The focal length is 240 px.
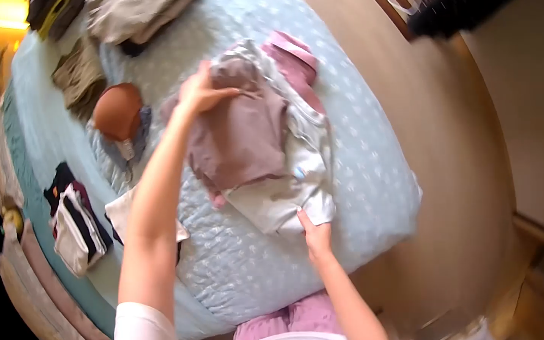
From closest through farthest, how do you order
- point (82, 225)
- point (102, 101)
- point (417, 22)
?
point (102, 101) → point (82, 225) → point (417, 22)

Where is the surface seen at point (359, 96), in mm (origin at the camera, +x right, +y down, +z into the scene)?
(194, -164, 477)

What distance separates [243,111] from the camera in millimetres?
453

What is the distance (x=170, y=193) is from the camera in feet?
0.973

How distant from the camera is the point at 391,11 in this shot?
91.4 cm

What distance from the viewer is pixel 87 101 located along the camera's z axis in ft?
1.674

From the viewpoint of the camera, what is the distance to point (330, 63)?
46.8cm

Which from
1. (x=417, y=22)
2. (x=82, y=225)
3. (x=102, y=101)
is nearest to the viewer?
(x=102, y=101)

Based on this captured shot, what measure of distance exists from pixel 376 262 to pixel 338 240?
28.97 inches

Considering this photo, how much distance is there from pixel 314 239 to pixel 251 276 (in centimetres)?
24.6

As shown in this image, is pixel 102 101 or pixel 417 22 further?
pixel 417 22

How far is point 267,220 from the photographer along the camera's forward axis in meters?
0.505

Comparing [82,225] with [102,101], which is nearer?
[102,101]

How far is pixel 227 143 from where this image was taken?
1.513 ft

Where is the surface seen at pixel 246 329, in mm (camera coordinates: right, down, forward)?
(-74, 455, 554)

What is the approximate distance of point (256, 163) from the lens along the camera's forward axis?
461mm

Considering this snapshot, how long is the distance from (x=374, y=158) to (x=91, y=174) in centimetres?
77.9

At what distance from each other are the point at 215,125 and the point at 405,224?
1.699 ft

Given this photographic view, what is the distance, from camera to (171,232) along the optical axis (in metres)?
0.285

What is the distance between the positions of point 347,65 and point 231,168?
1.126 ft

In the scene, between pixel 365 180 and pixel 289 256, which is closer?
pixel 365 180

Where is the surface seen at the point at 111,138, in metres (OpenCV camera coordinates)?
(-0.402, -0.078, 0.485)

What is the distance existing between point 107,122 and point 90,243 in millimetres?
371
